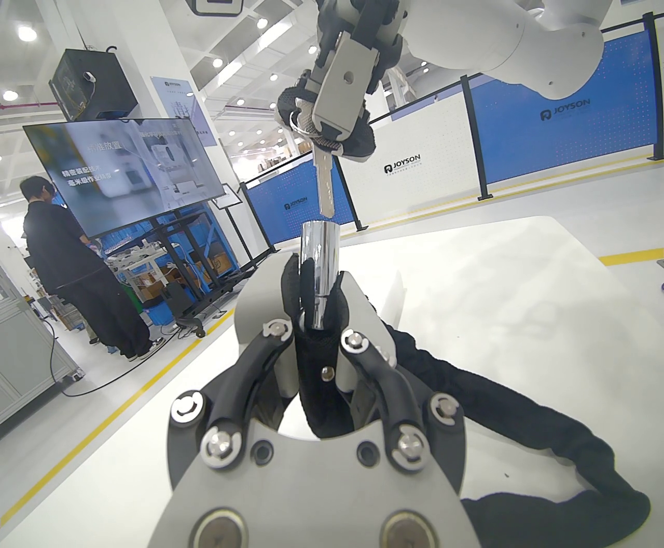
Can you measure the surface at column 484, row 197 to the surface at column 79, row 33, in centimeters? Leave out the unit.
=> 480.0
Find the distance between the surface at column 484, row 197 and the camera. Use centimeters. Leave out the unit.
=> 261.7
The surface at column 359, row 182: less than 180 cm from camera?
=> No.
